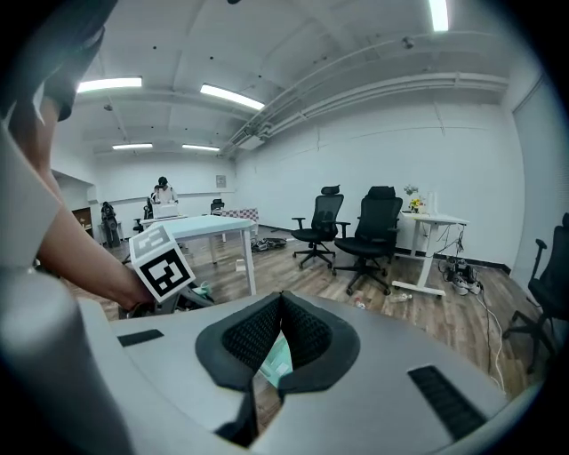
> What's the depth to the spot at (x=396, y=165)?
about 1.721 meters
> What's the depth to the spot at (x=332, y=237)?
about 1.738 meters
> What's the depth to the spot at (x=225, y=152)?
about 4.648 meters
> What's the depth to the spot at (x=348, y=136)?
about 2.208 meters
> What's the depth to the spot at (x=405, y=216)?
about 0.933 meters
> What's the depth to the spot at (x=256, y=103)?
about 1.962 meters
